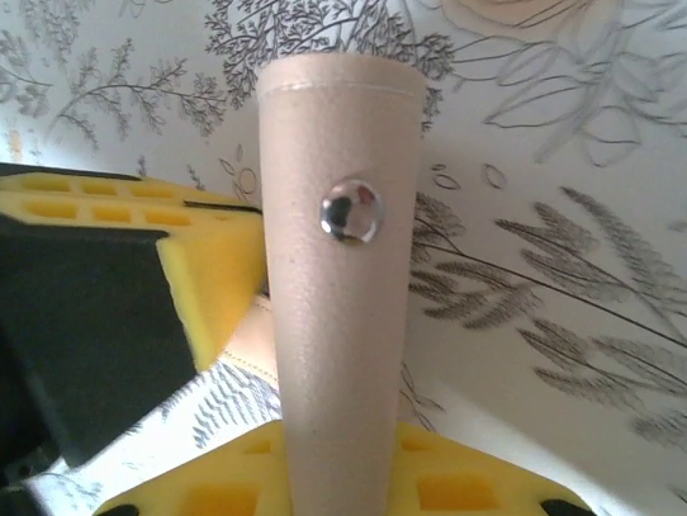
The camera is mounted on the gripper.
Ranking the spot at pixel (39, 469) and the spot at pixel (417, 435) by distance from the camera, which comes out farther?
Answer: The spot at pixel (39, 469) is farther.
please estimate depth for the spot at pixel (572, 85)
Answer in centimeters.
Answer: Looks like 8.6 centimeters.
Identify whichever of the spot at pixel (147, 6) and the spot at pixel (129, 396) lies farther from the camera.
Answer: It's the spot at pixel (147, 6).
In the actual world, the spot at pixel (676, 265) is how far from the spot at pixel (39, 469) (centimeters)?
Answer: 13.4 centimeters or so.
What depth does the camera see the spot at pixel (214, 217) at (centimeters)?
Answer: Close to 11.9 centimeters.
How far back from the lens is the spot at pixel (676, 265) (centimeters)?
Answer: Depth: 8.1 centimeters.
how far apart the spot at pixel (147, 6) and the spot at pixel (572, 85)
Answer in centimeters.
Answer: About 13.7 centimeters apart.
